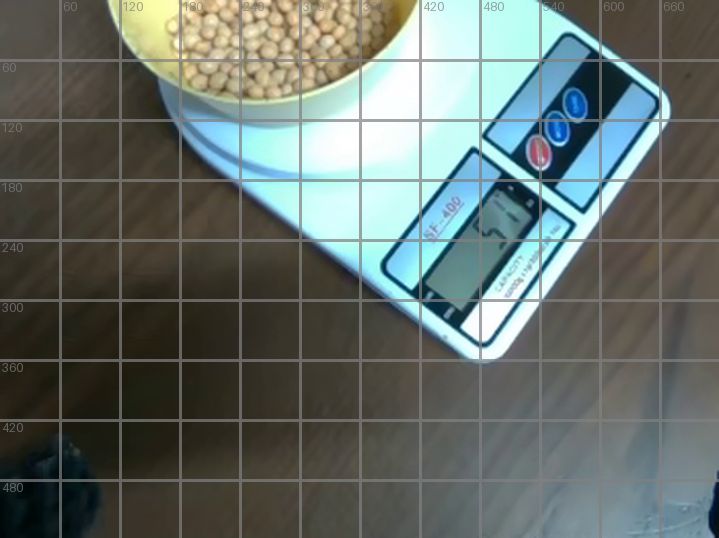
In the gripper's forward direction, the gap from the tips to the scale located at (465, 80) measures 0.223 m.
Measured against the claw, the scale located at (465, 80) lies right.
